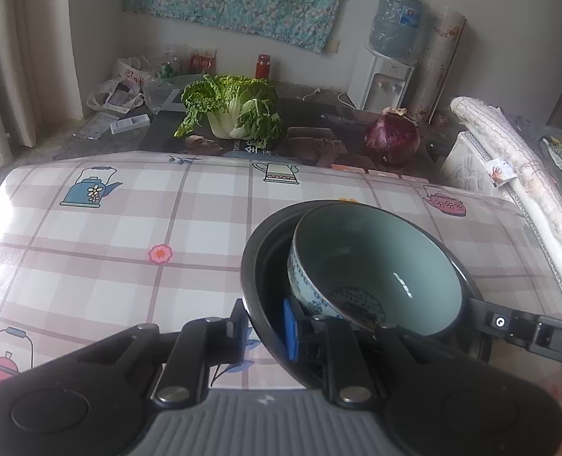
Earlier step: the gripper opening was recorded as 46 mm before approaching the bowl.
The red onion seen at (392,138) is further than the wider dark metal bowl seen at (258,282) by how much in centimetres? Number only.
31.0
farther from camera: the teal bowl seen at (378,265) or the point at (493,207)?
point at (493,207)
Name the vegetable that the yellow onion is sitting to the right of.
The onion is purple-red, not yellow; it's right of the leafy green vegetable.
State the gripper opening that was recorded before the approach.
46 mm
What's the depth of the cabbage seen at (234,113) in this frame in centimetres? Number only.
43.5
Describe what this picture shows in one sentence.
A black gripper is in front of a pale green bowl resting in a dark round container on a checked tablecloth, with vegetables and household items behind.
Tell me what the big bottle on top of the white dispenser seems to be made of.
It seems to be made of clear, bluish plastic.
